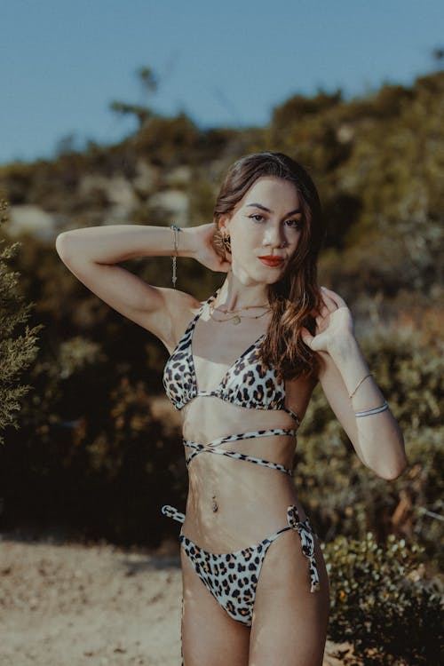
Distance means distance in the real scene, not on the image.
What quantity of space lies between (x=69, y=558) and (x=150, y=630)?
4.89 ft

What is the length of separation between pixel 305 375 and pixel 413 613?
1991mm

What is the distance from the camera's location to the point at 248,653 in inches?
103

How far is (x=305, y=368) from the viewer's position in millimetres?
2625

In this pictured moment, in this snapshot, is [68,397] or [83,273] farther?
[68,397]

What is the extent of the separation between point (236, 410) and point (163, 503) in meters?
4.43

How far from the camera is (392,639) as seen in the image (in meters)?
3.91

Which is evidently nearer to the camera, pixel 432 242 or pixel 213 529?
pixel 213 529

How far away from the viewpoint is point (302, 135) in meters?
23.9

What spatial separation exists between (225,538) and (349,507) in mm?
3930

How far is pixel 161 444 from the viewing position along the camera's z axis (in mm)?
7109

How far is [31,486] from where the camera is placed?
674 centimetres

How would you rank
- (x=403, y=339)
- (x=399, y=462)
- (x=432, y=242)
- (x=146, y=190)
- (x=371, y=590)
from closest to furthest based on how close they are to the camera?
(x=399, y=462) → (x=371, y=590) → (x=403, y=339) → (x=432, y=242) → (x=146, y=190)

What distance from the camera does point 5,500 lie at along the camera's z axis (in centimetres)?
664

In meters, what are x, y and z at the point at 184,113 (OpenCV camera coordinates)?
(-1.64, -9.57, 32.91)

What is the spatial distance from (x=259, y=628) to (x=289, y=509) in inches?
15.2

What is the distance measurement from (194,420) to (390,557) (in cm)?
211

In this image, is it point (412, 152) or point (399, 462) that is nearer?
point (399, 462)

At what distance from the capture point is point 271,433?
2.55 metres

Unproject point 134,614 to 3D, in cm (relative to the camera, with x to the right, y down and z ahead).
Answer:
(-62, 200, 537)

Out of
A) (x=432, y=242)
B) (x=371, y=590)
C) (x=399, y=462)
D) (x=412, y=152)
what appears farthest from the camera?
(x=412, y=152)

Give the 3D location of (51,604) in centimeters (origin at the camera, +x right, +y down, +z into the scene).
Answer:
(-124, 197, 550)

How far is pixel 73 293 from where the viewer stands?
11.6 meters
